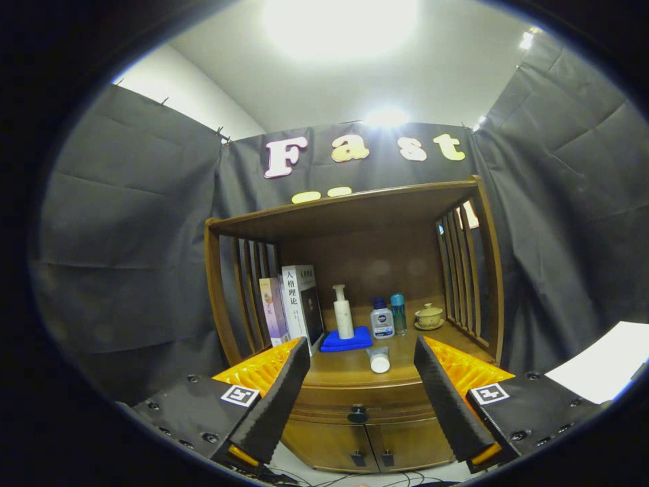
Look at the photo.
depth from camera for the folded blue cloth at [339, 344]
51.6 cm.
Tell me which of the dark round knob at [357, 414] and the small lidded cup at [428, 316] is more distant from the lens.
That's the small lidded cup.
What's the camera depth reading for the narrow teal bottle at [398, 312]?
It's roughly 55.2 cm from the lens.
